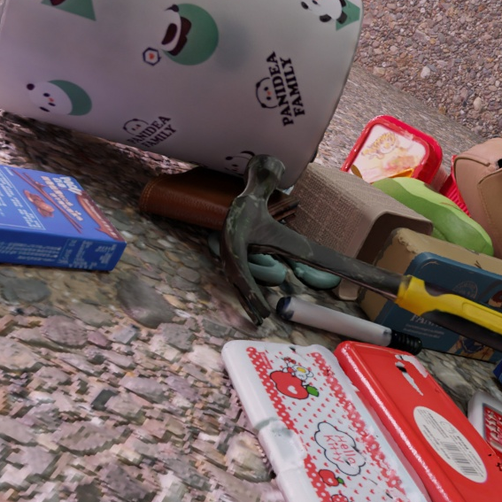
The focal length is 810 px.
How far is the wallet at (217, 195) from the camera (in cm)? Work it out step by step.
Edges: (152, 178), (291, 215)
True span: about 12.2 cm
Apparent span = sqrt((291 - 152)^2 + (215 - 178)^2) = 144 px
Depth = focal length * true span / apparent span = 810 * 12.2 / 144 = 68.6 cm
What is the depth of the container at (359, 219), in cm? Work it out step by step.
Edges: (305, 168), (430, 234)
True span: about 13.1 cm
Apparent span = sqrt((430 - 305)^2 + (234 - 168)^2) = 141 px
Depth = focal length * true span / apparent span = 810 * 13.1 / 141 = 75.3 cm
